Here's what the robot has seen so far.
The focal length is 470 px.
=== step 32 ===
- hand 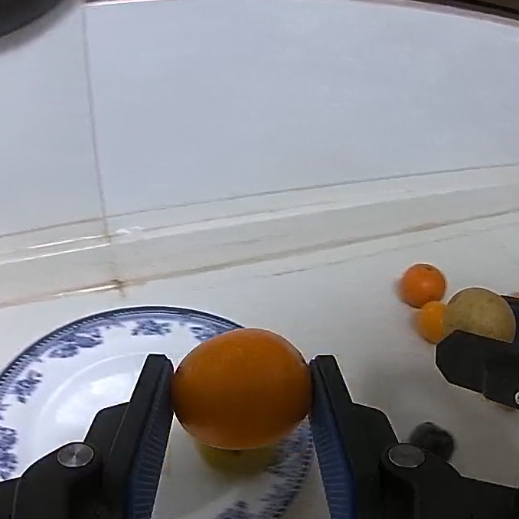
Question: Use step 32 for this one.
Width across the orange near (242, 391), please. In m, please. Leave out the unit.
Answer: 0.034

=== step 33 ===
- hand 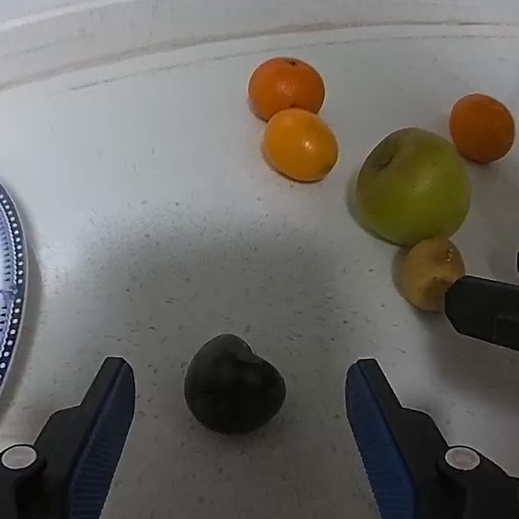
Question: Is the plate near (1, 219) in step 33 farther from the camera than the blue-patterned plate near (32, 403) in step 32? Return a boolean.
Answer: False

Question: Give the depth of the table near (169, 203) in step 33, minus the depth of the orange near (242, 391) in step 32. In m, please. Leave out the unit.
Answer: 0.106

